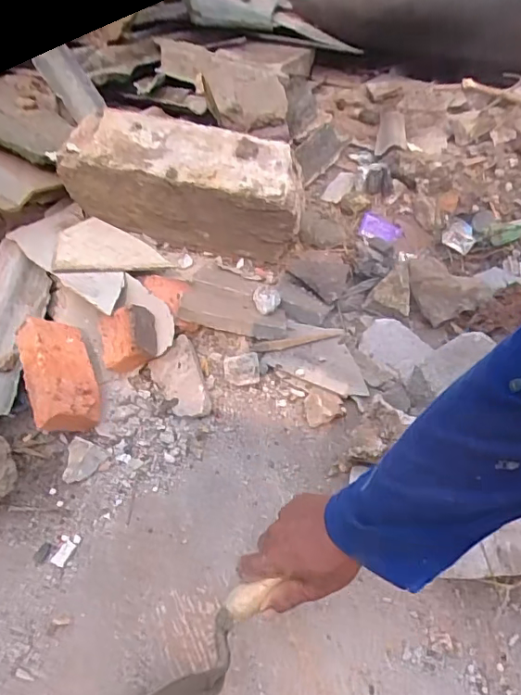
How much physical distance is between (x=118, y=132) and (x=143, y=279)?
0.274 metres

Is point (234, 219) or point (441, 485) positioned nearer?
point (441, 485)

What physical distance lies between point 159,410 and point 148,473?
0.100 meters

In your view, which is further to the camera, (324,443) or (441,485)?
(324,443)

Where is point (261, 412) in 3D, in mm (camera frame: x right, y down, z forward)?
(2, 97, 763)

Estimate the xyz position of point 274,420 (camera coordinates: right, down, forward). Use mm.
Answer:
(21, 106, 755)

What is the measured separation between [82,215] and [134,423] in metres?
0.489

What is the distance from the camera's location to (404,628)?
57.5cm

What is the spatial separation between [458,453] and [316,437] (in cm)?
40.3

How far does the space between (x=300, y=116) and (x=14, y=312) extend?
0.862 metres

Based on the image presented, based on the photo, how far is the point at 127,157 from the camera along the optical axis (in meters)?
0.866

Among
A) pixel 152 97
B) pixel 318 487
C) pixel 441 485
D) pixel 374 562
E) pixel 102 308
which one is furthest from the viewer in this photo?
pixel 152 97

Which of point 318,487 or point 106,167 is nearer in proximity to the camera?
point 318,487

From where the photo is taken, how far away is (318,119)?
132.2cm

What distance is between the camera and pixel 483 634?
574 mm

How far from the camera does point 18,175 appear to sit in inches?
37.02

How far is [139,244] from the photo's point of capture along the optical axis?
36.25 inches

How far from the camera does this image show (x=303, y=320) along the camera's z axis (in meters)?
0.869

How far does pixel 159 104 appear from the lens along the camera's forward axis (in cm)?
127.6

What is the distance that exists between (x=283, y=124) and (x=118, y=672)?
1052 millimetres

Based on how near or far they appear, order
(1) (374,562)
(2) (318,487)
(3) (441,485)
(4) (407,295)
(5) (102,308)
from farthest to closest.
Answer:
1. (4) (407,295)
2. (5) (102,308)
3. (2) (318,487)
4. (1) (374,562)
5. (3) (441,485)

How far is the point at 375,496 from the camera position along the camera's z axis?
16.26 inches

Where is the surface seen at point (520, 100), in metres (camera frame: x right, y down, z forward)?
(0.630, -0.598, 1.251)
